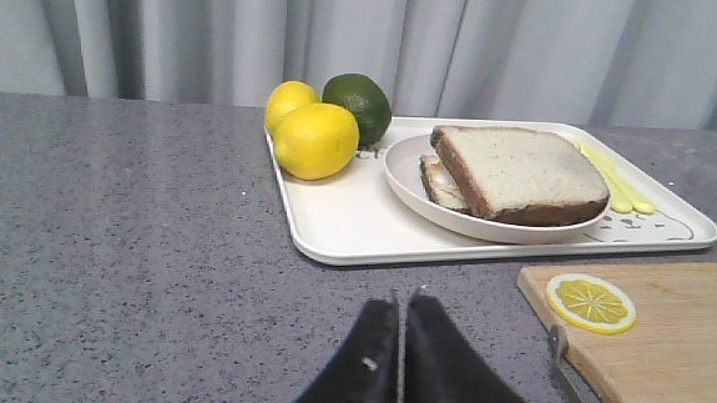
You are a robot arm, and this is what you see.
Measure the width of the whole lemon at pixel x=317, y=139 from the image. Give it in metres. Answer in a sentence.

It measures about 0.076 metres.

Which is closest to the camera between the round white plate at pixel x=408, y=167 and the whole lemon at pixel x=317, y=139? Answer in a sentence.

The whole lemon is nearer.

